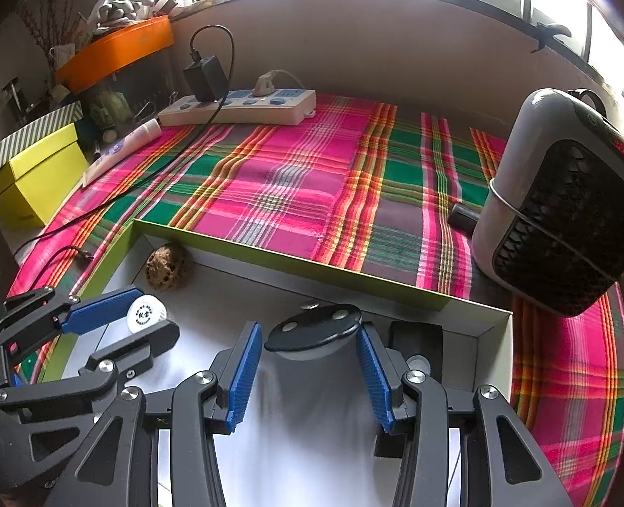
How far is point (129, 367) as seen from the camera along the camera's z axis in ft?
0.274

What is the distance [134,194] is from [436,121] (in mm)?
394

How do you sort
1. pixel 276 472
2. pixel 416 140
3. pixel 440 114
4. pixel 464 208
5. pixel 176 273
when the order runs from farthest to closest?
pixel 440 114 → pixel 416 140 → pixel 464 208 → pixel 176 273 → pixel 276 472

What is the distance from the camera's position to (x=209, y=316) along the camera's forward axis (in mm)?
141

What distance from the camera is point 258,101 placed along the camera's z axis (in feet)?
0.935

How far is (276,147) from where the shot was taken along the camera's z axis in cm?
25.0

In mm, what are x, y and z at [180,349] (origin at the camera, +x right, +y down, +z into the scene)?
(-77, 56, 129)

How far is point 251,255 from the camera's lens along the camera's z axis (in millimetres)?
131

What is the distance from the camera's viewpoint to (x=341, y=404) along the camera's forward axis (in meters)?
0.110

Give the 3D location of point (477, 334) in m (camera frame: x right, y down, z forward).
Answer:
(0.095, 0.045, 0.119)

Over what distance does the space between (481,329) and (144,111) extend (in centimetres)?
59.5

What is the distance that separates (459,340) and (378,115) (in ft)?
0.959

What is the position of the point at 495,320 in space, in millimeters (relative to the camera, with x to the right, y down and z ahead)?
(95, 33, 104)

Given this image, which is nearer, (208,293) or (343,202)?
(208,293)

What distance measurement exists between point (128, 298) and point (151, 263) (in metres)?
0.027

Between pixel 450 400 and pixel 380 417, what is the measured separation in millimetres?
25

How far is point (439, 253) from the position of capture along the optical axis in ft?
0.524

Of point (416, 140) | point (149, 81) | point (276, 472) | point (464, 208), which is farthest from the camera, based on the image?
point (149, 81)

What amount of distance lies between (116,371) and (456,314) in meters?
0.158

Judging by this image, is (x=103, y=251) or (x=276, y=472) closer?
(x=276, y=472)

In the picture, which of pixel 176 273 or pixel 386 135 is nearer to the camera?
pixel 176 273

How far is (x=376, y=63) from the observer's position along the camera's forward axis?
1.031 feet

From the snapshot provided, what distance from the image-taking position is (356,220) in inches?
7.08
